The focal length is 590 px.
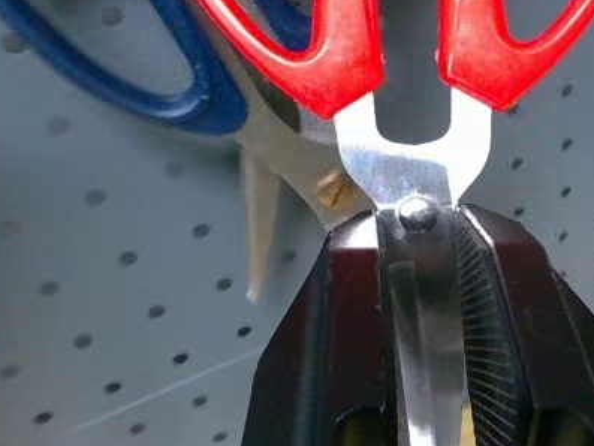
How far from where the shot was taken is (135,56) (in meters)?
0.159

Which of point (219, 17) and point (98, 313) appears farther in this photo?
point (98, 313)

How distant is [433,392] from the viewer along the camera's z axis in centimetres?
9.8

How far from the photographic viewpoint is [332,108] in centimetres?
9.3

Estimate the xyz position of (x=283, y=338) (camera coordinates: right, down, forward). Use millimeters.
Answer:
(-1, 14, 73)

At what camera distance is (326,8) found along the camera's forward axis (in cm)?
8.9

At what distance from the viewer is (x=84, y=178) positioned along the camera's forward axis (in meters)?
0.176

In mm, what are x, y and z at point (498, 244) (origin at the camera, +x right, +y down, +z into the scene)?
(28, 3, 81)

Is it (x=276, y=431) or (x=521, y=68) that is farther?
(x=521, y=68)

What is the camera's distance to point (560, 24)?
9.0cm

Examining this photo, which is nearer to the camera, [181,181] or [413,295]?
[413,295]

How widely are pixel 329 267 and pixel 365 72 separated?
0.106 feet

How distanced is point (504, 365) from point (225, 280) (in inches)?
6.07

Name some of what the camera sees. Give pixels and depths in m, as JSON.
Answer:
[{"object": "red-handled scissors", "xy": [347, 9], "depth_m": 0.088}]

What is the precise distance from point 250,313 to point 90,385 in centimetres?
6.0

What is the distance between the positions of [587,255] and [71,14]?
0.771ft

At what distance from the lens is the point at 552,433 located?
6.1 centimetres

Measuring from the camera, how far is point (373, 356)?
64 millimetres
